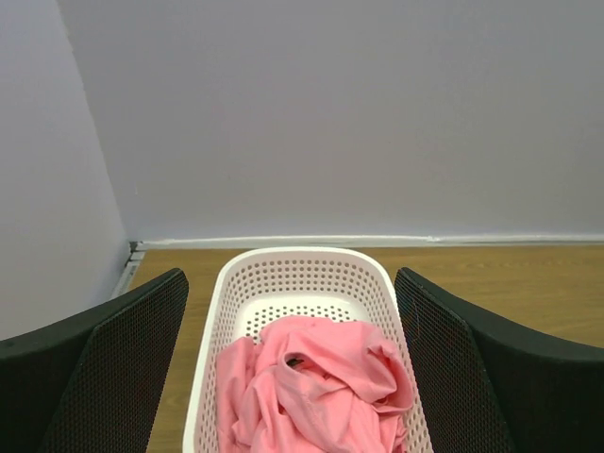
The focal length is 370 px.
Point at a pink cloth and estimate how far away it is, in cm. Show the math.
Pixel: (338, 400)
Opposite edges: (217, 384), (410, 384)
Size in the image = 410 - 217 = 193 px
Real size ~ 21.0 cm
Depth = focal length * real size / size in the image = 370 * 21.0 / 193 = 40.3 cm
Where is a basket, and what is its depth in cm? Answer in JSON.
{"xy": [265, 285], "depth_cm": 57.3}
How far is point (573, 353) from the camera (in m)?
0.07
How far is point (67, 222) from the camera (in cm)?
53.4
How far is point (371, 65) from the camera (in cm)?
58.8
